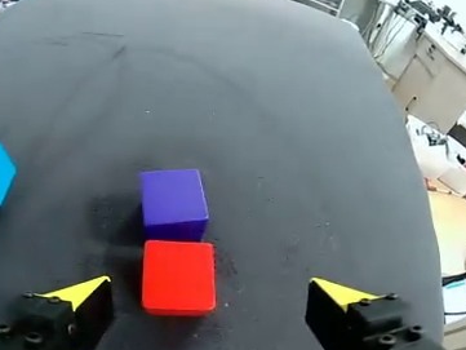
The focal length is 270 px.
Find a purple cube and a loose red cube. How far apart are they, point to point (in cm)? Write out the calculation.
Purple cube: at (173, 203), depth ≈ 12.9 cm
Loose red cube: at (180, 275), depth ≈ 11.1 cm
Difference across the image ≈ 3.0 cm
Depth difference = 12.9 − 11.1 = 1.8 cm
Distance = √(difference across the image² + depth difference²) = √(3.0² + 1.8²) = 3.5 cm
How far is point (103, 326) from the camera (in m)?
0.09
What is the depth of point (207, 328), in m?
0.12
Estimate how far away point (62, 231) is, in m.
0.14
